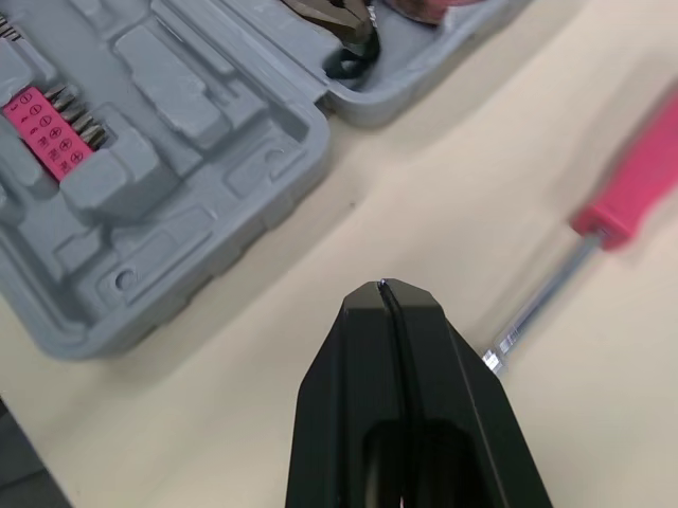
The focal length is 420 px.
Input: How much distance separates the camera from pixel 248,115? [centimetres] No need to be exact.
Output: 16 centimetres
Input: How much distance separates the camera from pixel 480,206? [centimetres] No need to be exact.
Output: 15 centimetres
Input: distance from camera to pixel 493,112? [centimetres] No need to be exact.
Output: 16 centimetres
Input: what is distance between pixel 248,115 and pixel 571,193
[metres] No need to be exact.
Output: 0.12 metres
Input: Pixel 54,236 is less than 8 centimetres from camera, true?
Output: No
